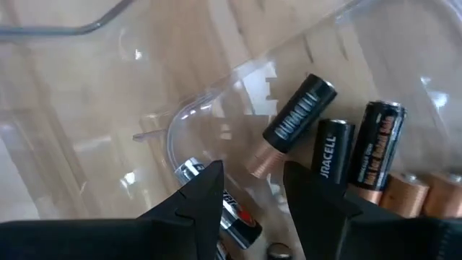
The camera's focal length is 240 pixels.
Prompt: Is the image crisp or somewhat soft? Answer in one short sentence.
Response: The image is somewhat soft, with bright reflections on the clear plastic.

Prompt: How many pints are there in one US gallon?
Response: Eight pints

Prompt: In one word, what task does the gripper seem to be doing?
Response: Sorting

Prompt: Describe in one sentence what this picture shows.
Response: A dark two-fingered gripper is held over a clear plastic container with several batteries in it, most of them black and copper-coloured.

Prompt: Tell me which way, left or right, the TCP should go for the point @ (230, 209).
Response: Left.

